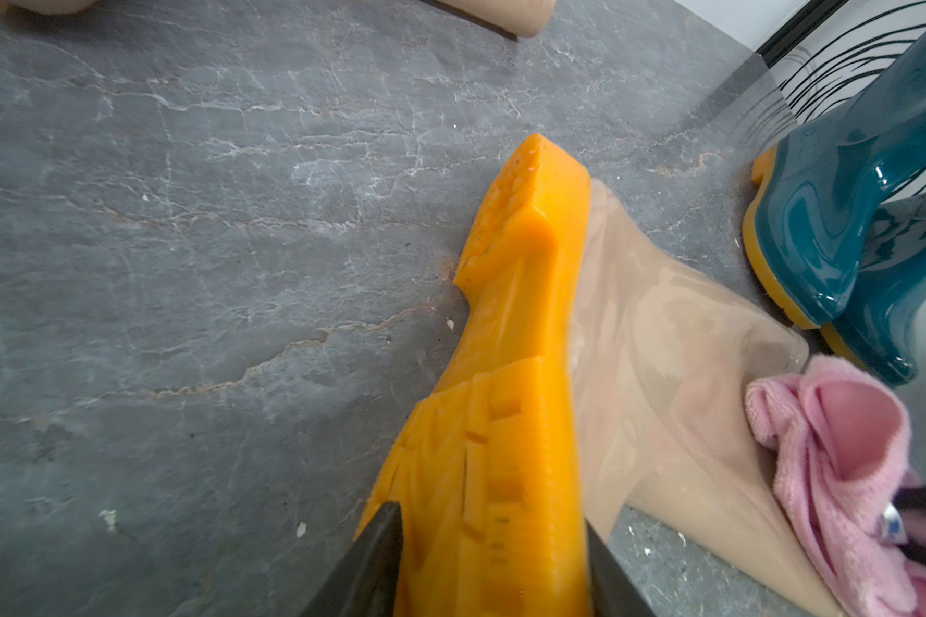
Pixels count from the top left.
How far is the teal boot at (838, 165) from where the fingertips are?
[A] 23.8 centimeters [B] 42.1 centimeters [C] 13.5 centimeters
[B] 42.1 centimeters

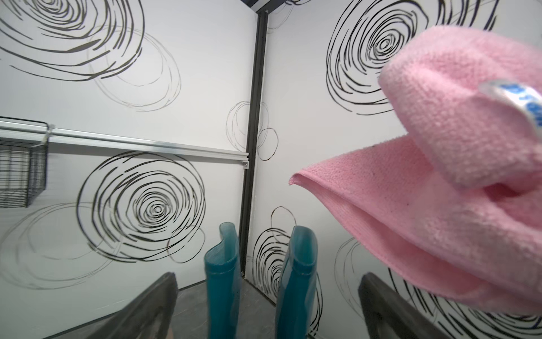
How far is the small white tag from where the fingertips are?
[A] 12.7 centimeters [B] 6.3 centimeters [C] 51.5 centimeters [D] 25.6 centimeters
[A] 12.7 centimeters

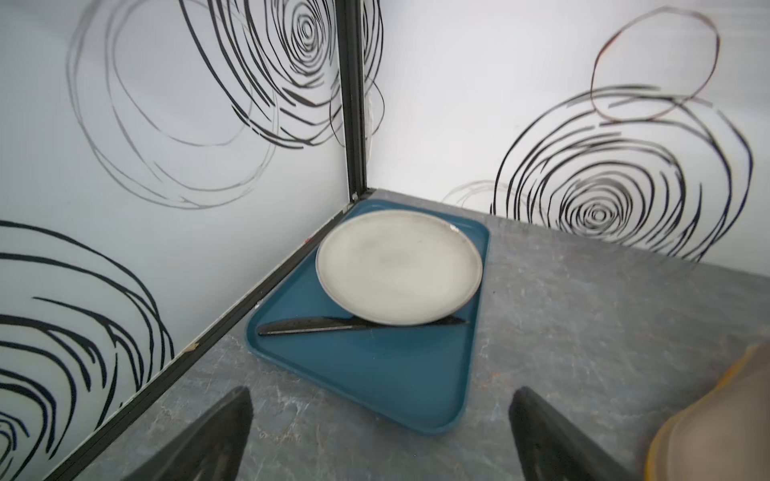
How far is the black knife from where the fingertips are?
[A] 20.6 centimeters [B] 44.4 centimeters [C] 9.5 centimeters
[A] 20.6 centimeters

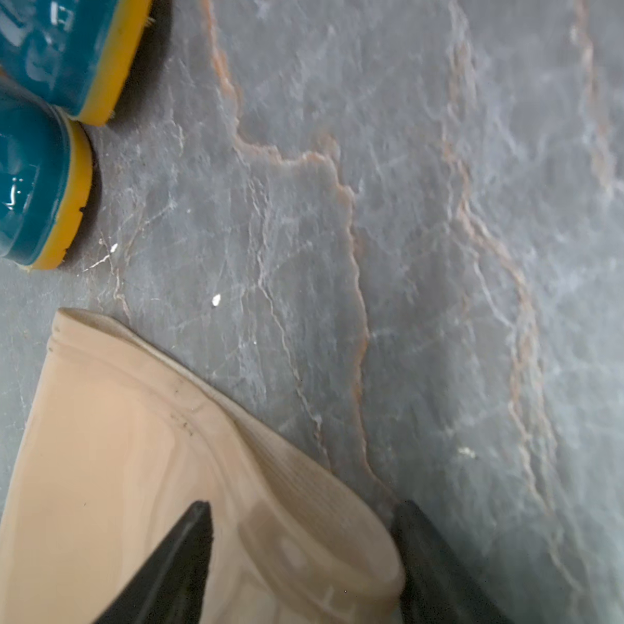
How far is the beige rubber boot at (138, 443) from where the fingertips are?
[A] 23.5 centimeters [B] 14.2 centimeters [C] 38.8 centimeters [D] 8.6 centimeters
[D] 8.6 centimeters

